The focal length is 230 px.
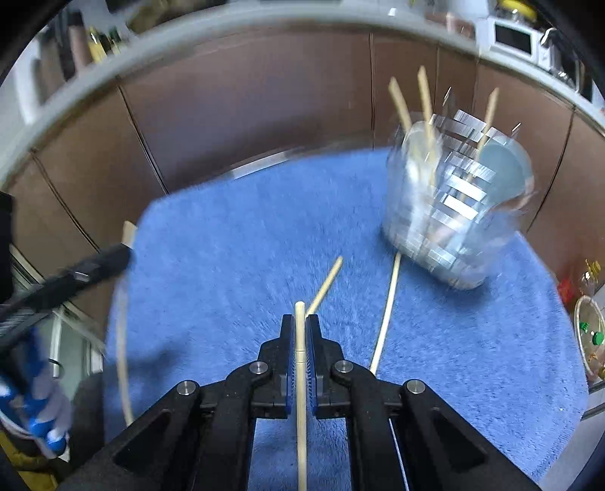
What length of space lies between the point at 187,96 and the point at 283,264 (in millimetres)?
383

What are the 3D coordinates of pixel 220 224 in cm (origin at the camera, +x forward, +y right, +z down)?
(31.8, -11.2, -5.6)

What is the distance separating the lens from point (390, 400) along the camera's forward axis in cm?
6.5

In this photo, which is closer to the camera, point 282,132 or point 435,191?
point 435,191

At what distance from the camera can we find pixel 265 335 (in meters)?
0.212

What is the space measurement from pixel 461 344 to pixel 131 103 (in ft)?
2.023

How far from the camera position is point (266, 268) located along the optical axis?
0.857 ft

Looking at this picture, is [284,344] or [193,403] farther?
[284,344]

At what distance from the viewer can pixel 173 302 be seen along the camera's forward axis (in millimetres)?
246

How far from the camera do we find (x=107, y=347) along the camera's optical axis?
213mm

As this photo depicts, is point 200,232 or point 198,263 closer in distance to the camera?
point 198,263

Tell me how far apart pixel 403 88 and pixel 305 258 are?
0.614 metres

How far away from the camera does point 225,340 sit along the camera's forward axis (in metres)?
0.213

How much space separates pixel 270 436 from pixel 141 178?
516mm

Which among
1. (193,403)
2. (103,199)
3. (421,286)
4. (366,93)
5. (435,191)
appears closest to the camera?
(193,403)

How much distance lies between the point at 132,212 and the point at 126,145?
165mm

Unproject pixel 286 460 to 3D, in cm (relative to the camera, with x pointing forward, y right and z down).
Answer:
(13.9, -1.0, 16.2)

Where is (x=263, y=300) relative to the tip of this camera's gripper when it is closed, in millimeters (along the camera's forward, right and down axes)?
(107, -38, 1)

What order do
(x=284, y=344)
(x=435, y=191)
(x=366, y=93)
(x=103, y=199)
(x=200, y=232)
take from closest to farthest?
(x=284, y=344) < (x=435, y=191) < (x=200, y=232) < (x=103, y=199) < (x=366, y=93)

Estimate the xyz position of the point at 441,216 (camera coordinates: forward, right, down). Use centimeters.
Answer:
(18.0, 12.9, -4.3)

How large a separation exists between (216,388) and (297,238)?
0.227 m

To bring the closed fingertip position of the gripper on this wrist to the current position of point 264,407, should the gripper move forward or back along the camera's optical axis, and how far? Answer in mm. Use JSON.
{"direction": "back", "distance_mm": 65}

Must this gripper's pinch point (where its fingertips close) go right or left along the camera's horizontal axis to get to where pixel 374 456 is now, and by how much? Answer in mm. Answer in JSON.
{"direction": "right", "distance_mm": 18}

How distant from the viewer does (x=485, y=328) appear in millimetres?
178

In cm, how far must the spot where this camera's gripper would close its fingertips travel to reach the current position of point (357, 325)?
9.8

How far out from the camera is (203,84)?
1.047 ft

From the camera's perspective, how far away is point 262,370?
0.077m
